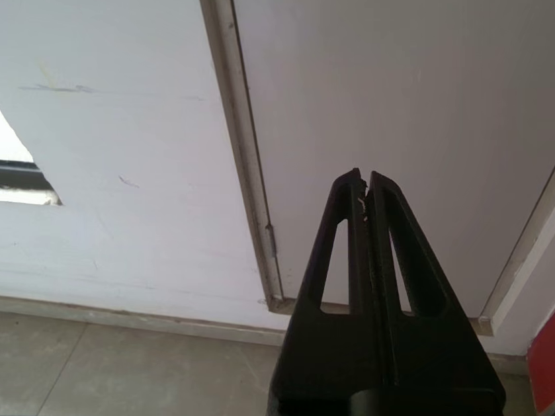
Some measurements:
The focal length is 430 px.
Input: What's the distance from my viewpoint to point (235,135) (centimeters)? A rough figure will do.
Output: 73 centimeters
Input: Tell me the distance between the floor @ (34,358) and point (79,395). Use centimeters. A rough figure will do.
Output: 20 centimeters
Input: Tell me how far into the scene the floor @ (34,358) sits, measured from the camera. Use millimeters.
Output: 1315 millimeters
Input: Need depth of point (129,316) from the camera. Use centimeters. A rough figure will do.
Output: 129 centimeters
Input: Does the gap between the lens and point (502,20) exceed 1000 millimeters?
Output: no
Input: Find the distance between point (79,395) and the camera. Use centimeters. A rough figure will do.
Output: 123 centimeters
